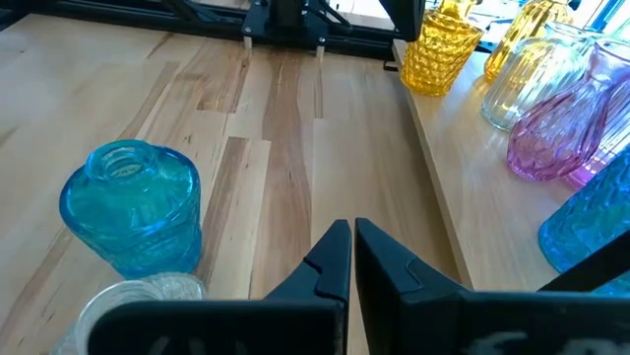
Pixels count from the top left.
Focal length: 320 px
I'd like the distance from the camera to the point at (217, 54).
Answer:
446 mm
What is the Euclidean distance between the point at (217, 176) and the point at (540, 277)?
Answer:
267 mm
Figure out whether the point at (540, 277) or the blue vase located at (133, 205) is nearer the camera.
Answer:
The blue vase located at (133, 205)
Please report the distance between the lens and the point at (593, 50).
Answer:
237 mm
